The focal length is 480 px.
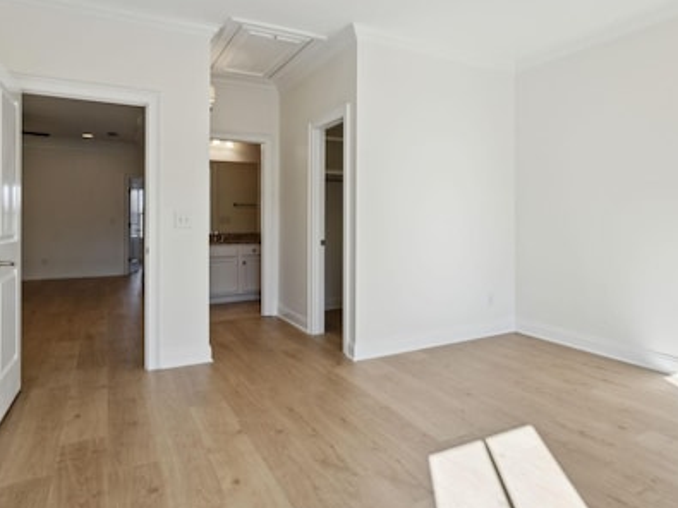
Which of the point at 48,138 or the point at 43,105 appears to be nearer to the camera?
the point at 43,105

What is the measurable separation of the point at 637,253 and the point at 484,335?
160 centimetres

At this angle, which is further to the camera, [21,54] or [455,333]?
[455,333]

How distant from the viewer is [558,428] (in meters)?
2.61

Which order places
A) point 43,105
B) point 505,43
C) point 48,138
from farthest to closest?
point 48,138 > point 43,105 > point 505,43

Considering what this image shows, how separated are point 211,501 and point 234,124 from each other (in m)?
4.20

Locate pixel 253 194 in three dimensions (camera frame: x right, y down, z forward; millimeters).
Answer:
(-1489, -1098, 8831)

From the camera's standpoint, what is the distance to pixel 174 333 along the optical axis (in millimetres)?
3982

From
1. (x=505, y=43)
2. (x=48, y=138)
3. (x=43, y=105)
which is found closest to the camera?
(x=505, y=43)

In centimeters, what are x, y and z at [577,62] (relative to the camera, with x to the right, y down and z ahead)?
(211, -169, 387)

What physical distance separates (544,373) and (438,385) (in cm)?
86

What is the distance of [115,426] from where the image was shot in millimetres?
2918

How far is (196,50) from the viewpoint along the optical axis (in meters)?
3.87

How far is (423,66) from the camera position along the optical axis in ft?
13.4

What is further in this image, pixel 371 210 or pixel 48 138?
pixel 48 138

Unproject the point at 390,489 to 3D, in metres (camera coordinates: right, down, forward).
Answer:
(0.24, 1.02, 2.13)

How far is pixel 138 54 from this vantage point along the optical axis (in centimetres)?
373

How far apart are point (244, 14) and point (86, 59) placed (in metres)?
1.17

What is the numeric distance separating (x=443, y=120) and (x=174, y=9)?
7.62ft

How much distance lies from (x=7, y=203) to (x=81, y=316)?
333 centimetres

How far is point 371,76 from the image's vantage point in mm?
3862

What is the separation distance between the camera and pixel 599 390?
3106 millimetres

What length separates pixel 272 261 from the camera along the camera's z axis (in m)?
5.79
